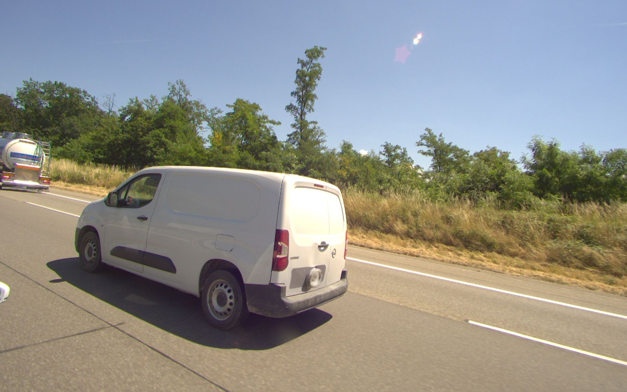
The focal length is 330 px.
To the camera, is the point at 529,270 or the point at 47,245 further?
the point at 529,270

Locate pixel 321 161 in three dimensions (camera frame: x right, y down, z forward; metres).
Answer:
(0.64, -2.84, 28.30)

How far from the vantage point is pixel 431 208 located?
16387 mm

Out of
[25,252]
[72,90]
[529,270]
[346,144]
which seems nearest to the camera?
[25,252]

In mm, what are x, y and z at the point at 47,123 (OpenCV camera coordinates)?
(-58571, -15321, 72444)

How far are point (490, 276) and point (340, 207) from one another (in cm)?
987

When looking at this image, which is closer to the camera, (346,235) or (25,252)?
(346,235)

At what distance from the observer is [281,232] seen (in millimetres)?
3328

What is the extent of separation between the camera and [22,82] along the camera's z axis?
227 ft

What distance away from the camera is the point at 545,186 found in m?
20.9

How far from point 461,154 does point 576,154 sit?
2199cm

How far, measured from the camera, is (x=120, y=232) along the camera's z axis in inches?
189

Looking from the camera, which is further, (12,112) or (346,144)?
(12,112)

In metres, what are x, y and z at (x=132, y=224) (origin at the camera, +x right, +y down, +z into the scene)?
(-2.56, 0.38, 4.60)

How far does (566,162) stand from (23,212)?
27.6 metres

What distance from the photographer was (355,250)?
2.91 metres

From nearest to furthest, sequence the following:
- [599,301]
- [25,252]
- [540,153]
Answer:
[25,252]
[599,301]
[540,153]

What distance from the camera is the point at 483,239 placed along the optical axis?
14.0 meters

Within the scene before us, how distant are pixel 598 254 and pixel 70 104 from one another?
3636 inches

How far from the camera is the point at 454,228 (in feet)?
49.3

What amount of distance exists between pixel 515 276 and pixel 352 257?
10.8 meters

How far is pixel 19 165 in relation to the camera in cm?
1999

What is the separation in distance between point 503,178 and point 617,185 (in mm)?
5919
